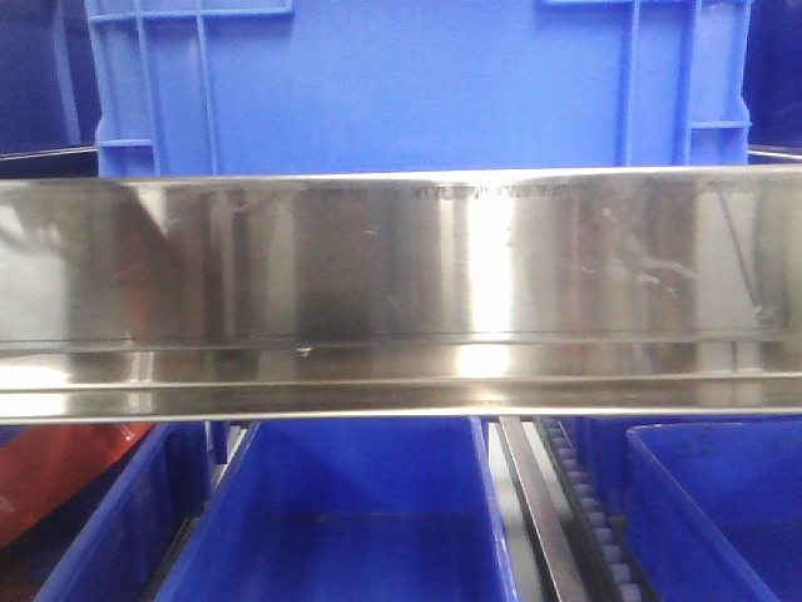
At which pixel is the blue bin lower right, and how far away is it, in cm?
(712, 499), 85.7 cm
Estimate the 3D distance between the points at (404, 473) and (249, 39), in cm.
73.5
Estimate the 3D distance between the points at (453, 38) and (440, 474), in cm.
72.8
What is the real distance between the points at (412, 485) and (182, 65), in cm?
73.7
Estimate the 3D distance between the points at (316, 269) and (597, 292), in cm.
11.2
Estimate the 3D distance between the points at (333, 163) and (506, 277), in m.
0.109
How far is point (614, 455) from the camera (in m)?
0.907
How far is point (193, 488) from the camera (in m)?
0.940
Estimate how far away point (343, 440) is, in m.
0.901
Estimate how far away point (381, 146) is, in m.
0.296
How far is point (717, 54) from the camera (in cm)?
28.6
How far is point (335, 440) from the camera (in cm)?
90.1
